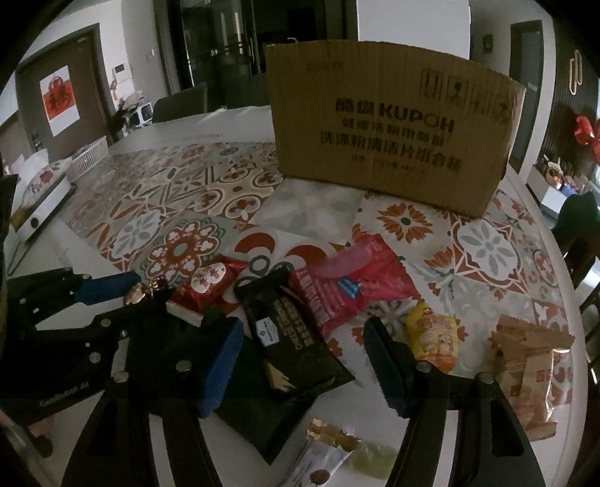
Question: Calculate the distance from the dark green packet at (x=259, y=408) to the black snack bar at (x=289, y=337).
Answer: 4.1 centimeters

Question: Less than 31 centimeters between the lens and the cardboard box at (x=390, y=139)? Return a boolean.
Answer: true

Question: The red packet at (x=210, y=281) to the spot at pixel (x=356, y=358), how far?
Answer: 10.1 centimeters

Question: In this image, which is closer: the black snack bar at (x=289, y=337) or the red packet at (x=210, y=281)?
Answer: the black snack bar

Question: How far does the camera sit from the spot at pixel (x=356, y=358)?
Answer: 12.2 centimeters

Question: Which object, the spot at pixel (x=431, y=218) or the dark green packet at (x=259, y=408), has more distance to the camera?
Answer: the spot at pixel (x=431, y=218)

